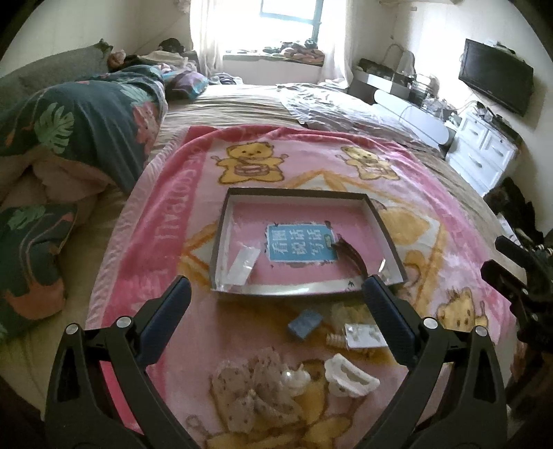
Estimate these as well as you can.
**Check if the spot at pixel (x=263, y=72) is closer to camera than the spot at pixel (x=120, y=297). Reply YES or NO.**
NO

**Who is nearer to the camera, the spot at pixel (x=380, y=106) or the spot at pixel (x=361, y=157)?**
It looks like the spot at pixel (x=361, y=157) is nearer.

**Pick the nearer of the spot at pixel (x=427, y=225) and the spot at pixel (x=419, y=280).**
That would be the spot at pixel (x=419, y=280).

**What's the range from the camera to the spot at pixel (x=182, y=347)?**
Its depth is about 22.6 cm.

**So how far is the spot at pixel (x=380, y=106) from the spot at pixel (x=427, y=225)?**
213.5 cm or so.

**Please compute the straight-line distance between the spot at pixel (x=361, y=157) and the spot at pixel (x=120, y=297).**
approx 74.4 cm

